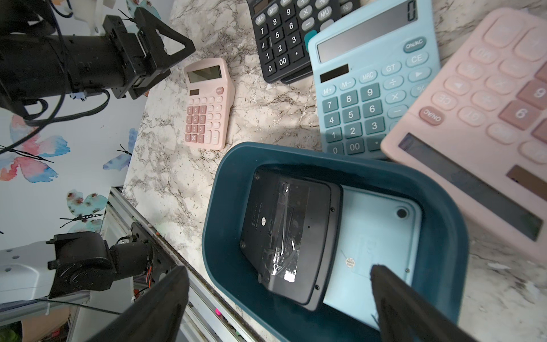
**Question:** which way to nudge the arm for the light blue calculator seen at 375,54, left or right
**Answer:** right

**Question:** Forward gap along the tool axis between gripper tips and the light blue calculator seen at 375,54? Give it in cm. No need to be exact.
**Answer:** 17 cm

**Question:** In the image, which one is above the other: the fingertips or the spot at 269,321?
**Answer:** the fingertips

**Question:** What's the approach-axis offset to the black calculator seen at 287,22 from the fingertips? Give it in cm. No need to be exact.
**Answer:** 25 cm

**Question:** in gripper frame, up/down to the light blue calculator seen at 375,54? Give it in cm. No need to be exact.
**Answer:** up 10 cm

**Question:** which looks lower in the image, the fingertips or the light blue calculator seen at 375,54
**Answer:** the fingertips

